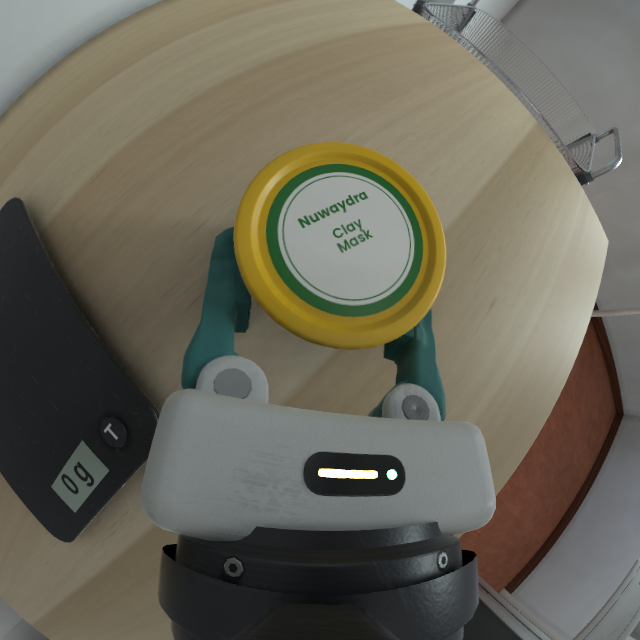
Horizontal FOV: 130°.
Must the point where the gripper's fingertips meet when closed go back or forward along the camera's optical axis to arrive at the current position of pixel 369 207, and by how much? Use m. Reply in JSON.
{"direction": "back", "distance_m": 0.036}

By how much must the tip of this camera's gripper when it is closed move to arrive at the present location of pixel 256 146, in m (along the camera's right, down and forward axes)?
(-0.044, -0.092, 0.038)

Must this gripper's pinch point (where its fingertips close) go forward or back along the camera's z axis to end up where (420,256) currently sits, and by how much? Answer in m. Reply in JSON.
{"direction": "back", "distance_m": 0.034}

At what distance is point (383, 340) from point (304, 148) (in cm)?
6.6

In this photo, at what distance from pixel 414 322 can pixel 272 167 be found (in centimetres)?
6.5

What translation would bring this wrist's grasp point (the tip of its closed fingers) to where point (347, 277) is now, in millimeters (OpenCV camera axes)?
(6, 11, -39)

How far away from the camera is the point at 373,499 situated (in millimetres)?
41

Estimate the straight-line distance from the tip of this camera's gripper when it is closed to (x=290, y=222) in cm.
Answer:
4.3

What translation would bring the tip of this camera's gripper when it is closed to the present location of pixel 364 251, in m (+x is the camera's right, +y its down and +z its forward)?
(0.012, 0.002, -0.038)

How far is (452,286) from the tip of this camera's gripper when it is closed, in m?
0.109

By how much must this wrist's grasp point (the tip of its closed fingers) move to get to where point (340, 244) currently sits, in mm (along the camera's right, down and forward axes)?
(4, 0, -39)

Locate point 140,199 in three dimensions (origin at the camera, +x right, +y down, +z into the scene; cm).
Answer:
(-11.4, -7.7, 14.3)

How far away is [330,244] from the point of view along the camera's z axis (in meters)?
0.081

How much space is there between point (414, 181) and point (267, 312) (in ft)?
0.222

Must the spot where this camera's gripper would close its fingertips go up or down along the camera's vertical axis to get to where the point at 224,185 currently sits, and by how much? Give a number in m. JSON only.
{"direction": "up", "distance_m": 0.060}

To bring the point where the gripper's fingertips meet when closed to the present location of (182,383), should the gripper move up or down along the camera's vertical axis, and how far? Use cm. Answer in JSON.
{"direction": "down", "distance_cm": 3.9}

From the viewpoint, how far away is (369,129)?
176mm

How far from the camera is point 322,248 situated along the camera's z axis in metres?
0.081

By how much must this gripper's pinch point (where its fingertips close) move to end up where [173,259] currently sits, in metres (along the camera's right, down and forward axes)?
(-0.087, -0.012, 0.025)

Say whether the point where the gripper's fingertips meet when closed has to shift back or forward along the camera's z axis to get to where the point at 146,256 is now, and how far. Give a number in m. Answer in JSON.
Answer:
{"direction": "forward", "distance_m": 0.022}
